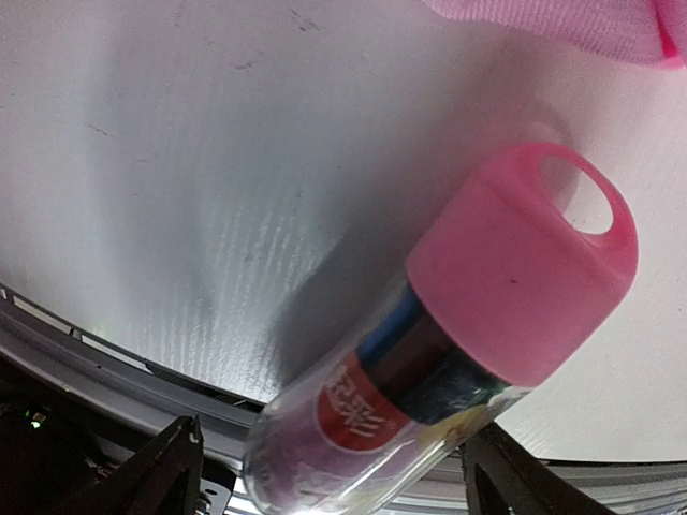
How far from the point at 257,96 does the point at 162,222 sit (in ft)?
0.155

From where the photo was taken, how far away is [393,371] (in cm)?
7.2

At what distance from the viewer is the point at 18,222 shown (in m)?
0.105

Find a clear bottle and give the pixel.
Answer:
(429,355)

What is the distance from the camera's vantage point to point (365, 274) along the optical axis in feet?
0.339

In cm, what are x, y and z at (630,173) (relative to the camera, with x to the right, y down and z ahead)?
(8.6, -2.3, 8.0)

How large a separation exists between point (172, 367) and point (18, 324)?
92 millimetres

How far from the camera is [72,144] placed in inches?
3.51

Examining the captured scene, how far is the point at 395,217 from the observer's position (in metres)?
0.094

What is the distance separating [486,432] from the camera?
7.7cm

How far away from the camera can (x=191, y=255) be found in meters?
0.105

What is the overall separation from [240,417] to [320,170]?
11.4cm

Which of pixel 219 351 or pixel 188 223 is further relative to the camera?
pixel 219 351

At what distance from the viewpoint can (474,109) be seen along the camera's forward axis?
78 millimetres

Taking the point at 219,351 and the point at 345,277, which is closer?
the point at 345,277

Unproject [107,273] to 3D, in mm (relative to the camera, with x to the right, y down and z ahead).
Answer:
(-79, 8, 112)

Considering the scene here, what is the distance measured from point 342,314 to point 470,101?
71 mm
